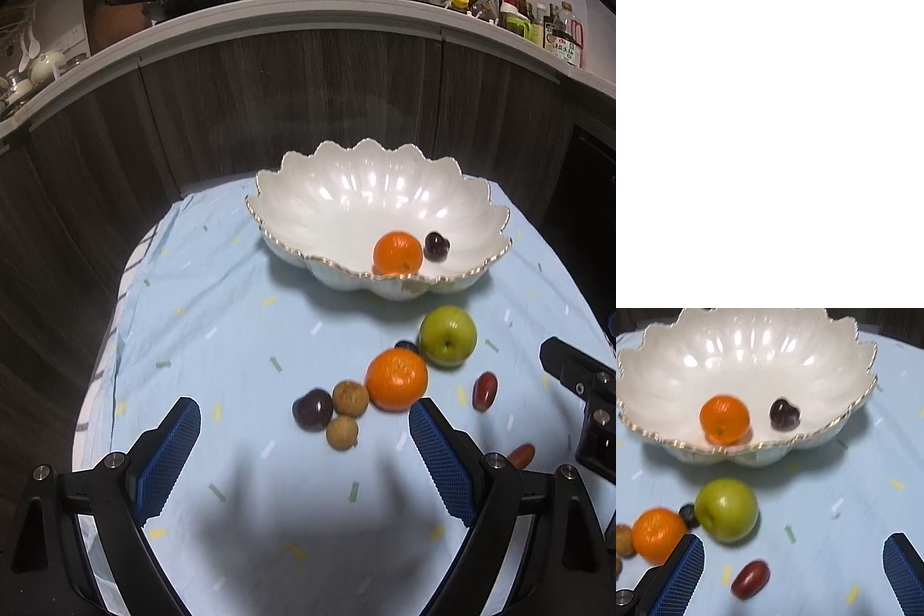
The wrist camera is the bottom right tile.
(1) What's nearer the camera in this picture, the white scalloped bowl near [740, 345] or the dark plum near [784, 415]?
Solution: The dark plum.
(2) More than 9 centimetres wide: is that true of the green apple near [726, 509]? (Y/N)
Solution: N.
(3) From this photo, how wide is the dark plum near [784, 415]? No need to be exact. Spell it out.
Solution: Three centimetres.
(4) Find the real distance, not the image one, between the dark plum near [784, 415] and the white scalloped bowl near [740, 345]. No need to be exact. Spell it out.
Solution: Sixteen centimetres.
